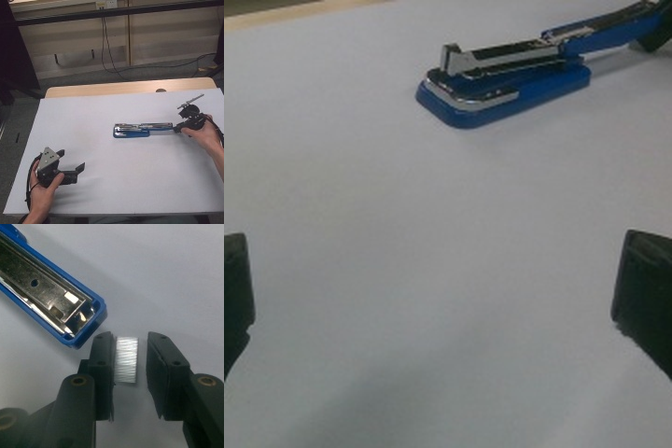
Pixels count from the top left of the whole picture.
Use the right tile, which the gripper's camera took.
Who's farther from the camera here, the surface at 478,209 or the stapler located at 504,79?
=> The stapler located at 504,79 lies farther out.
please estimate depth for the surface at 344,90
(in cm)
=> Looks like 28.2 cm.
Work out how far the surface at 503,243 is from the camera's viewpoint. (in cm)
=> Roughly 19.7 cm from the viewpoint.
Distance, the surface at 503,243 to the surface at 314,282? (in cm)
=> I get 8.9 cm.
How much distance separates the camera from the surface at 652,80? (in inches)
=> Close to 13.5 in.
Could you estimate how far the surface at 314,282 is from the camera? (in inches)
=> Maybe 6.5 in.
